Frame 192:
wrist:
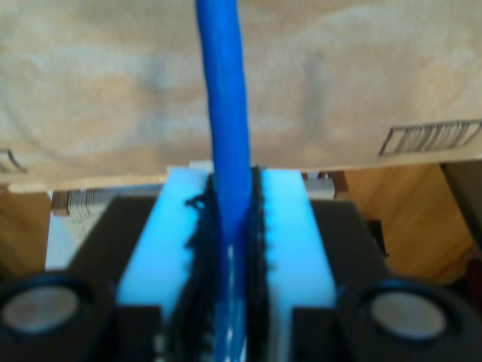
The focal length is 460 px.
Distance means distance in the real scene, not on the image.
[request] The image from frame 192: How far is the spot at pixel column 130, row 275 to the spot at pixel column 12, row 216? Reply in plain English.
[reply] Straight-line distance, the spot at pixel column 130, row 275 to the spot at pixel column 12, row 216: 217.6 cm.
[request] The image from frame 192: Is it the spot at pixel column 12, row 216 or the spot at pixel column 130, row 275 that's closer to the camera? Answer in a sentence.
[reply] Measured from the camera, the closer of the spot at pixel column 12, row 216 and the spot at pixel column 130, row 275 is the spot at pixel column 130, row 275.
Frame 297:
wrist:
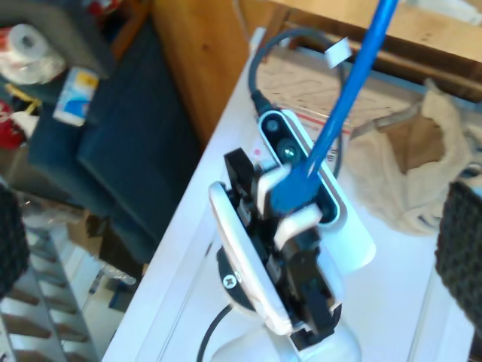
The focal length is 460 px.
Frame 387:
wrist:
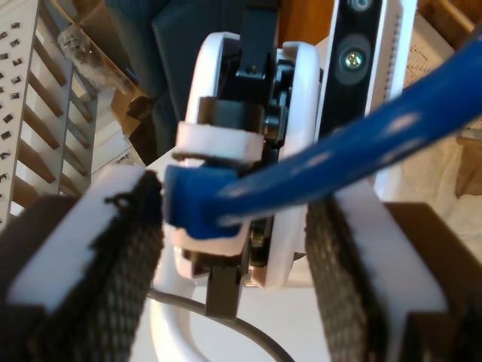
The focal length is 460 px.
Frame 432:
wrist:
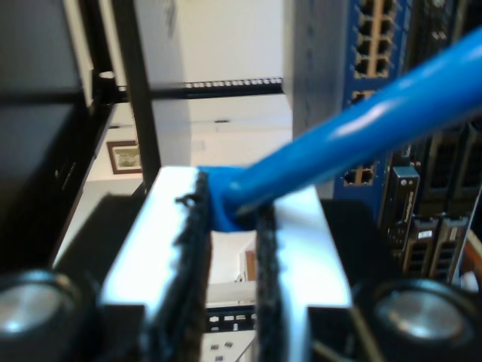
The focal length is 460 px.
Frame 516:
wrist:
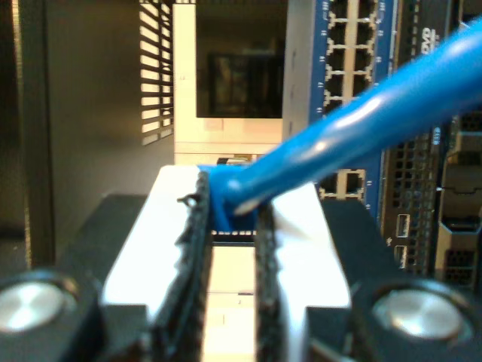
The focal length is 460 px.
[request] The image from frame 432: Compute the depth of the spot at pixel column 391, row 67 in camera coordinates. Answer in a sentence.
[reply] The spot at pixel column 391, row 67 lies at roughly 35.6 cm from the camera.
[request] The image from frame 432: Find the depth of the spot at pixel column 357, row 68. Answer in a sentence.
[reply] The spot at pixel column 357, row 68 appears at a camera distance of 36.0 cm.
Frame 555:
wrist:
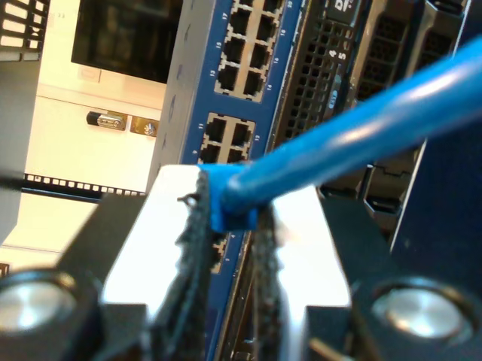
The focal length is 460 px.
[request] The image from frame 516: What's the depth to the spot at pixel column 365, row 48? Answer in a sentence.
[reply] The distance between the camera and the spot at pixel column 365, row 48 comes out to 26.1 cm.
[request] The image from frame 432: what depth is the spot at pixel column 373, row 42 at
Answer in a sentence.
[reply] The spot at pixel column 373, row 42 sits 34.9 cm from the camera.
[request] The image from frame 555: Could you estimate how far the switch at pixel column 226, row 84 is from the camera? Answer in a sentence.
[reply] The estimated depth of the switch at pixel column 226, row 84 from the camera is 24.0 cm.
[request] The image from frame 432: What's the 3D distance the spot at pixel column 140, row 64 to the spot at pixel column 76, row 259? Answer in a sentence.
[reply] The Euclidean distance from the spot at pixel column 140, row 64 to the spot at pixel column 76, row 259 measures 28.8 cm.
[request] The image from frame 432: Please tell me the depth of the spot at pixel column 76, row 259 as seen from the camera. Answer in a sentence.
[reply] The spot at pixel column 76, row 259 sits 7.4 cm from the camera.
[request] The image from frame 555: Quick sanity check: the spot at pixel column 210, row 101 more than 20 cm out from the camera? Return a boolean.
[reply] true
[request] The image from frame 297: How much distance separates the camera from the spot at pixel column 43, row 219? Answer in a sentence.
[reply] Measured from the camera, the spot at pixel column 43, row 219 is 344.0 cm away.
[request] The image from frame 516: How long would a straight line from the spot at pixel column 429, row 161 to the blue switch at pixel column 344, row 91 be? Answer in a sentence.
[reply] The distance from the spot at pixel column 429, row 161 to the blue switch at pixel column 344, row 91 is 6.4 cm.
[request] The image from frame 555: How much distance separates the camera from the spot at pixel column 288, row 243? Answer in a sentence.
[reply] The camera sees the spot at pixel column 288, row 243 at a depth of 7.8 cm.
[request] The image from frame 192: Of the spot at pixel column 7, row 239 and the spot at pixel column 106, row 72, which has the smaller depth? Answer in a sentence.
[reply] The spot at pixel column 7, row 239 and the spot at pixel column 106, row 72 differ in depth, and the closer of them is the spot at pixel column 106, row 72.
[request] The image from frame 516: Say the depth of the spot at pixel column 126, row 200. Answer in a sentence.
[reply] The z-distance from the camera to the spot at pixel column 126, row 200 is 9.3 cm.
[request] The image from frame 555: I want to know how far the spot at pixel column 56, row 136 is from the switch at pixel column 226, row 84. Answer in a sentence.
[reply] The Euclidean distance from the spot at pixel column 56, row 136 to the switch at pixel column 226, row 84 measures 278.3 cm.
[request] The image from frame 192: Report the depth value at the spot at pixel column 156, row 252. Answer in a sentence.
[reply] Looking through the camera, the spot at pixel column 156, row 252 is about 7.7 cm away.
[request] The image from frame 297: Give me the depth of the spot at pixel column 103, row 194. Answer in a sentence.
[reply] The distance between the camera and the spot at pixel column 103, row 194 comes out to 230.4 cm.
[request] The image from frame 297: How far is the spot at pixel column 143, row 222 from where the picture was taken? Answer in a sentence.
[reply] The camera is separated from the spot at pixel column 143, row 222 by 260.6 cm.
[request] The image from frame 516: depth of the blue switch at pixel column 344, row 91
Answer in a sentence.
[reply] The distance from the camera to the blue switch at pixel column 344, row 91 is 26.5 cm.
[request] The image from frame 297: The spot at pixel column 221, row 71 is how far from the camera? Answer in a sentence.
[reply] The camera is separated from the spot at pixel column 221, row 71 by 232.8 cm.
